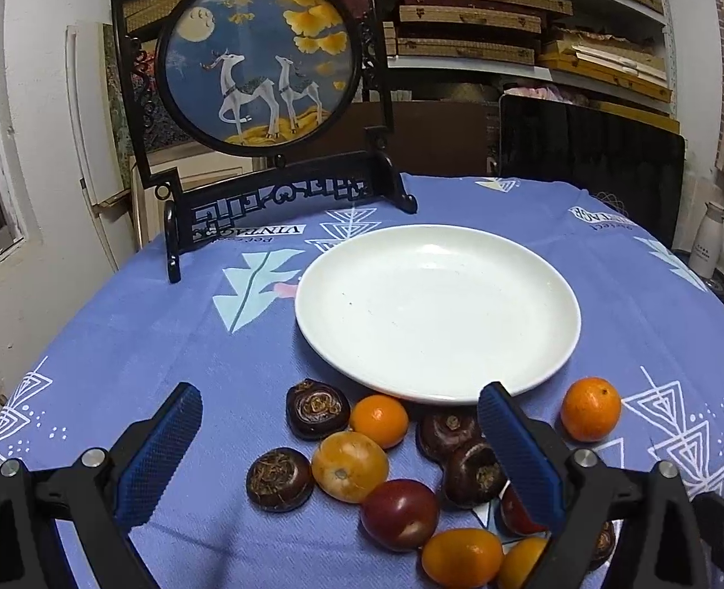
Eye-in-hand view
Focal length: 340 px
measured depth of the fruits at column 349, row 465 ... 16.2 cm
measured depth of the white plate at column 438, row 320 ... 30.0 cm
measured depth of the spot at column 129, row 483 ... 5.6 cm
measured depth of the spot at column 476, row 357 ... 25.8 cm
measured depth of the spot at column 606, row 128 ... 91.8 cm
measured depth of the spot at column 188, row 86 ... 35.0 cm
